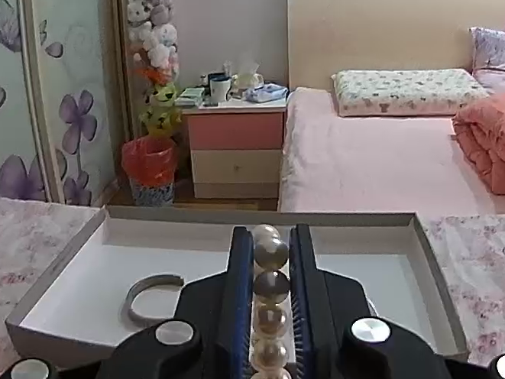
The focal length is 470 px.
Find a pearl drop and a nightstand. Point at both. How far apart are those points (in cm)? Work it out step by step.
Pearl drop: pixel (270, 354), depth ≈ 10.5 cm
Nightstand: pixel (235, 140), depth ≈ 217.7 cm
Gap across the image ≈ 16.8 cm
Depth gap = 217.7 - 10.5 = 207.2 cm
Total distance = sqrt(gap across the image^2 + depth gap^2) = sqrt(16.8^2 + 207.2^2) = 207.9 cm
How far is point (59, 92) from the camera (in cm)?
179.9
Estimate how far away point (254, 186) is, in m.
2.228
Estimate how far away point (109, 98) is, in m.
2.325
